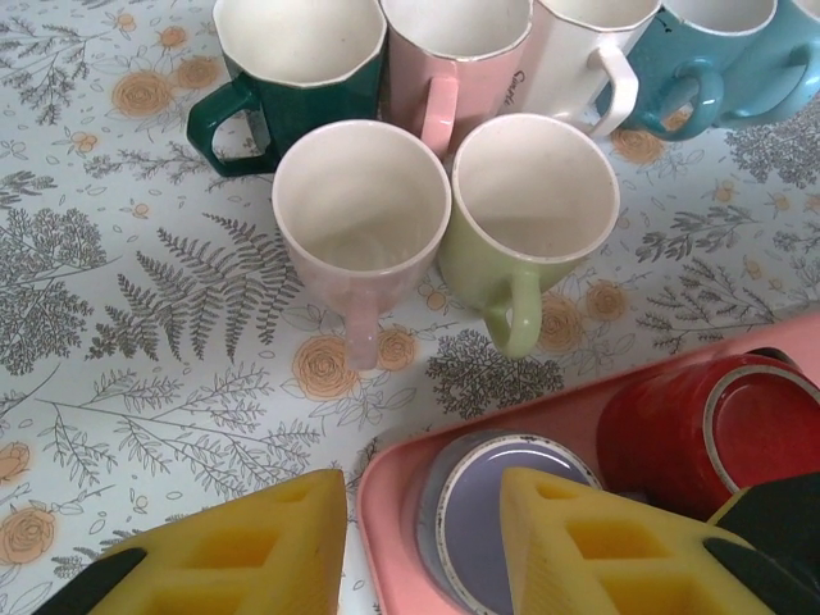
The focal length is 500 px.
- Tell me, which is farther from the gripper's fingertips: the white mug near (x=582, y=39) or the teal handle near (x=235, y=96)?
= white mug
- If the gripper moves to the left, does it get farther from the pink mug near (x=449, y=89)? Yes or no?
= yes
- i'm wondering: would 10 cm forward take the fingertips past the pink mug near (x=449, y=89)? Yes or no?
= no
